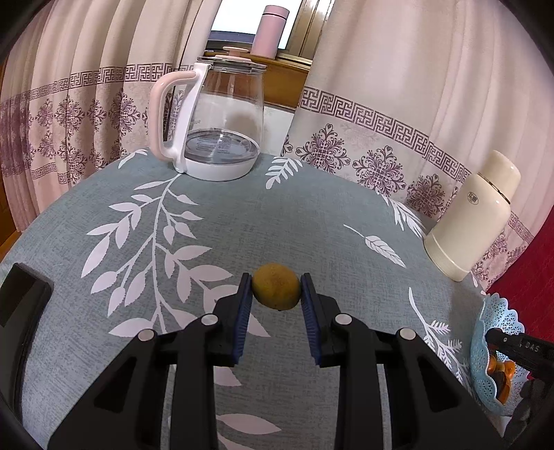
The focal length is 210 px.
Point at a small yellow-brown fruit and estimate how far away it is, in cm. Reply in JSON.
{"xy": [276, 290], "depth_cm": 11.0}
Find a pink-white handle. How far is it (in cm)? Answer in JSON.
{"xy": [156, 114], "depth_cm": 21.2}
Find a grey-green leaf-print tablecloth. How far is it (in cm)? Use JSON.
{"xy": [311, 222], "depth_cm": 29.0}
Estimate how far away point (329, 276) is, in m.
0.222
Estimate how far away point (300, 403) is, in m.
0.116
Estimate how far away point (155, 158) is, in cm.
31.4
